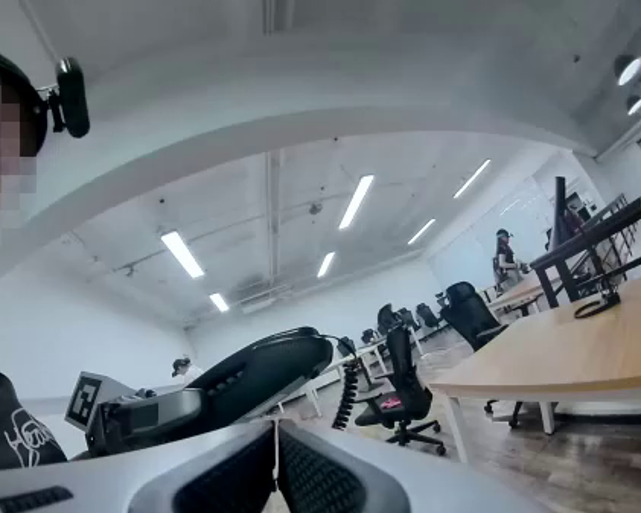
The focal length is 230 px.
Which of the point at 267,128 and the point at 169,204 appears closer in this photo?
the point at 267,128

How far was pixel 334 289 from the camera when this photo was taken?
6.04m

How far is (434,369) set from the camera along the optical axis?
3385 mm

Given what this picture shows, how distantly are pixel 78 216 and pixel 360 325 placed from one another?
5.67 meters

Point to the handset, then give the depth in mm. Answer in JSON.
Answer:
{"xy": [251, 364], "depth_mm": 172}

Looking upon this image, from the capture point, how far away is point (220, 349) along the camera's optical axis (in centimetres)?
495.3

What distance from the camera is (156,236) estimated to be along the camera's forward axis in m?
2.74

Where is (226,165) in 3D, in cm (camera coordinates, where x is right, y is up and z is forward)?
(-109.0, 113.9, 261.0)

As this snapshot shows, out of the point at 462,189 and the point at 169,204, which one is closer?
the point at 169,204

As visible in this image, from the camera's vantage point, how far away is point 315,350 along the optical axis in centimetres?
18.3

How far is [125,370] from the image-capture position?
219.5 centimetres

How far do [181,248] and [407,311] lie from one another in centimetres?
553.0

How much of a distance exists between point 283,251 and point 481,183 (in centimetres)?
518.2

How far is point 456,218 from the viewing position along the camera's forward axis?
631.3cm

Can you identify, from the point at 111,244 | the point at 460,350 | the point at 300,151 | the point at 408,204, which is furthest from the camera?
the point at 408,204

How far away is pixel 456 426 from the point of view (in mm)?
776

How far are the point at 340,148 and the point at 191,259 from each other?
2.73m

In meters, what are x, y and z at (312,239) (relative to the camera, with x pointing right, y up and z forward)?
(-0.171, 0.393, 5.421)
